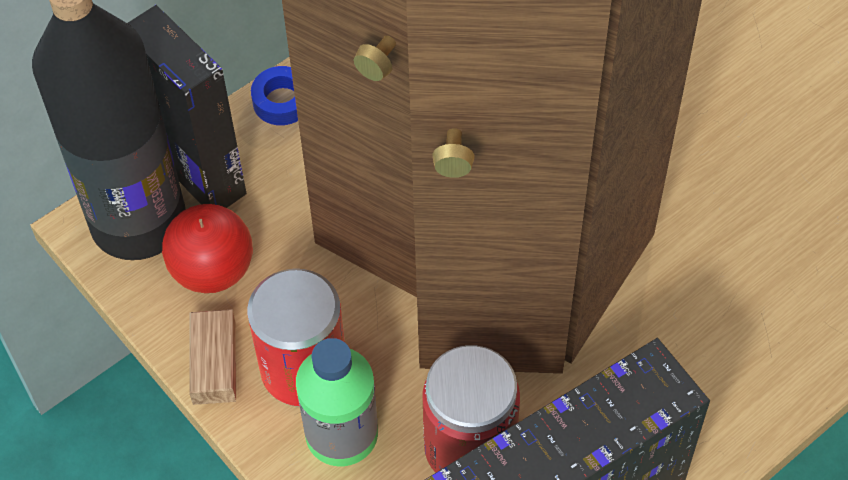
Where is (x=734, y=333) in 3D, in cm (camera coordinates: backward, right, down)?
(-137.6, 26.7, 8.0)

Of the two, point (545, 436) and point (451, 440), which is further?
point (451, 440)

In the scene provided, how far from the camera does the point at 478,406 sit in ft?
3.984

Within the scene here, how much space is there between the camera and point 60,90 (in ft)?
4.016

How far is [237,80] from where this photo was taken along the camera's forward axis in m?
2.088

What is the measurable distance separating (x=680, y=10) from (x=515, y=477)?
349 millimetres

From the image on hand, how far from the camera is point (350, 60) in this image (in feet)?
3.797

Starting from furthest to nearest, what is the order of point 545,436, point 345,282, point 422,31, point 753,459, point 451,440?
point 345,282, point 753,459, point 451,440, point 545,436, point 422,31

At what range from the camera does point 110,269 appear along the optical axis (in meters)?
1.419

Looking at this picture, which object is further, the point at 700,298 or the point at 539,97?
the point at 700,298

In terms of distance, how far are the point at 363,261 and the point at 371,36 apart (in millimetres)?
326

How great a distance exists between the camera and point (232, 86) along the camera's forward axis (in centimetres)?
209.0

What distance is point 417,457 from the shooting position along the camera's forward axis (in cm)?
131.9

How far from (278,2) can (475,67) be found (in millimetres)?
1067

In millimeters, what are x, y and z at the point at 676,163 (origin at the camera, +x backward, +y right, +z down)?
(-1470, 232, -70)

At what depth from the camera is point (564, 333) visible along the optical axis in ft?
4.248

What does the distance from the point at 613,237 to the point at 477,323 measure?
0.423 ft
